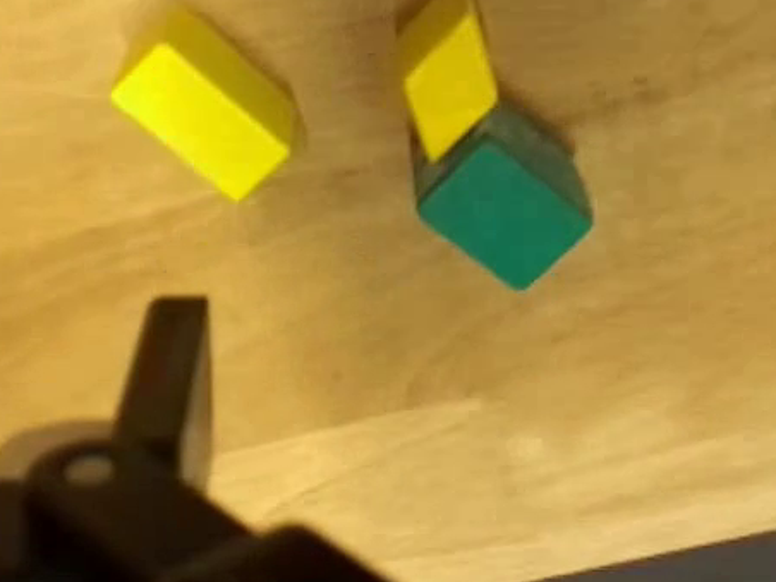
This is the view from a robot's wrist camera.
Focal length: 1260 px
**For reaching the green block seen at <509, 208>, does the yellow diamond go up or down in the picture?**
Down

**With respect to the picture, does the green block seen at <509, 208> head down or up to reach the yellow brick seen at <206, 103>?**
Up

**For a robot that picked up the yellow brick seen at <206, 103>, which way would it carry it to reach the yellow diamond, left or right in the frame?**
Right

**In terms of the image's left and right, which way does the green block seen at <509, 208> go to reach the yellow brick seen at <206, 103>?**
Left

